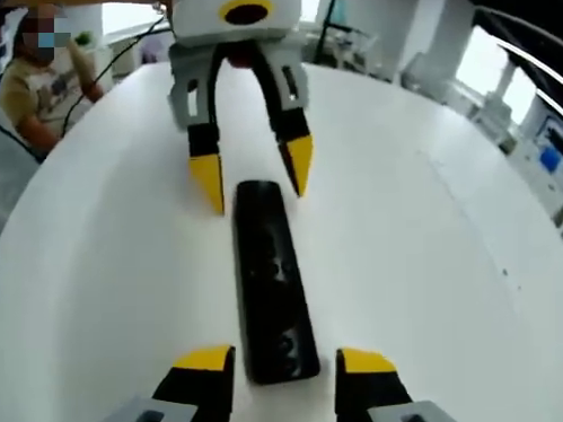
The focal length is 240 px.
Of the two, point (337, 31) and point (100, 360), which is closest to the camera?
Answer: Point (100, 360).
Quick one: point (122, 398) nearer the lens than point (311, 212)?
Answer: Yep.
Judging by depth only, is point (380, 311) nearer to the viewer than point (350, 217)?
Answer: Yep.
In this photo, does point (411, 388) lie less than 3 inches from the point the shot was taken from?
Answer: Nope.
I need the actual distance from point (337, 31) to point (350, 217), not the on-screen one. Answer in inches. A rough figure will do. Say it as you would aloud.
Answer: Eighty-two inches.
